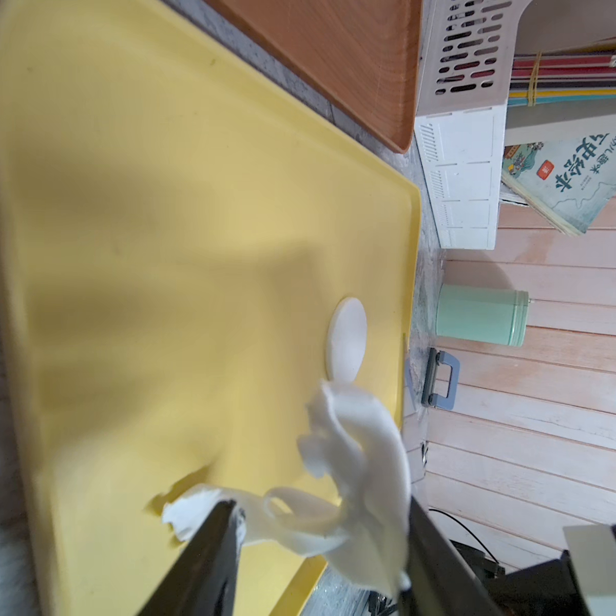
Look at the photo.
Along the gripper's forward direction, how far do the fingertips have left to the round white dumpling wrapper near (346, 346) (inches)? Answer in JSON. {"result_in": 6.1}
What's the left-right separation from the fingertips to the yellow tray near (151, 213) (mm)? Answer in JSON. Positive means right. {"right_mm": -51}
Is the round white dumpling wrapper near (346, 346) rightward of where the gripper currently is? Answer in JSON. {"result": true}
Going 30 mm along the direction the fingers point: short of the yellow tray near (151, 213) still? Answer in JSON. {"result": true}
